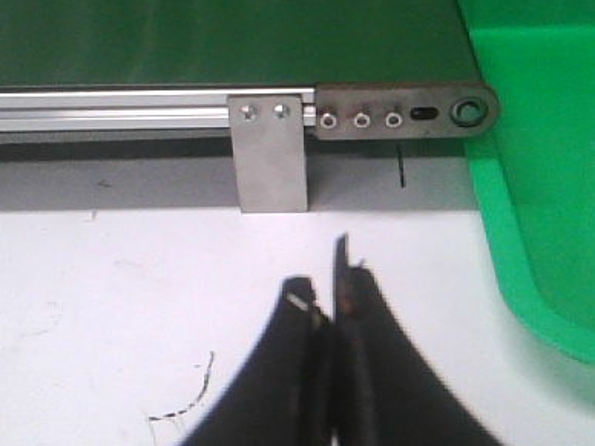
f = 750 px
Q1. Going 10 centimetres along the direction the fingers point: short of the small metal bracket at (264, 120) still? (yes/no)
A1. Yes.

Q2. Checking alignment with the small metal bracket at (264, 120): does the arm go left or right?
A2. Left.

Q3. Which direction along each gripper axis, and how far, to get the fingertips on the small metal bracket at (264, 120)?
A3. Left by 2.8 centimetres, down by 4.6 centimetres and forward by 21.9 centimetres.

